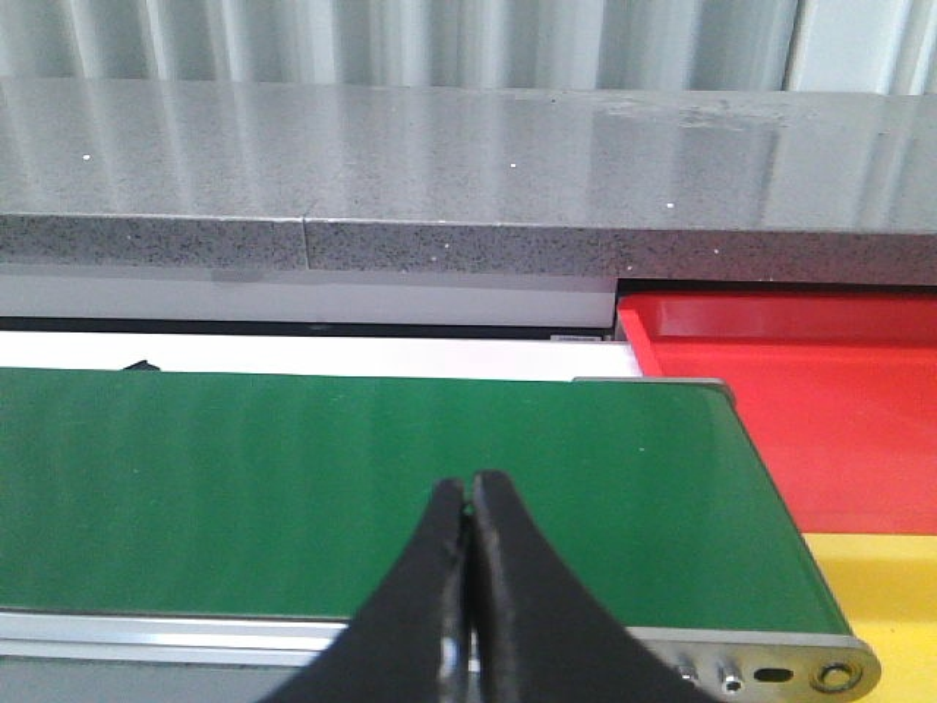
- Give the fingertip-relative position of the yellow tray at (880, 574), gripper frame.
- Right 17.4 centimeters, then down 13.5 centimeters, then forward 15.9 centimeters
